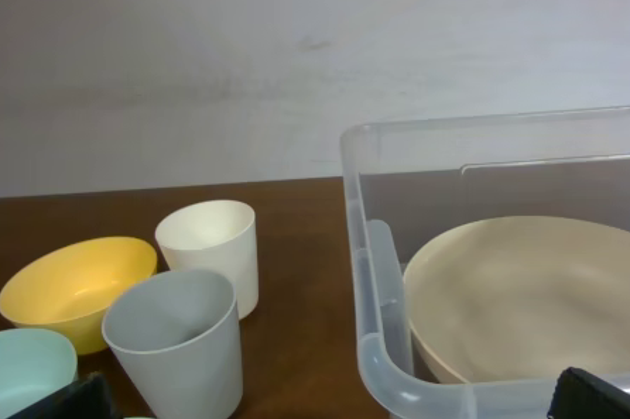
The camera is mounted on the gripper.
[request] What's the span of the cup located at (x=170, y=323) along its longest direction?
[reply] Maybe 101mm.
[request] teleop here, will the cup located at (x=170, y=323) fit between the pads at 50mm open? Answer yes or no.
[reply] No.
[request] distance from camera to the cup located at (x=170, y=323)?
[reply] 299mm or so.
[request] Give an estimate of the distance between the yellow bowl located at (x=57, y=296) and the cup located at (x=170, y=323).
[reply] ~168mm
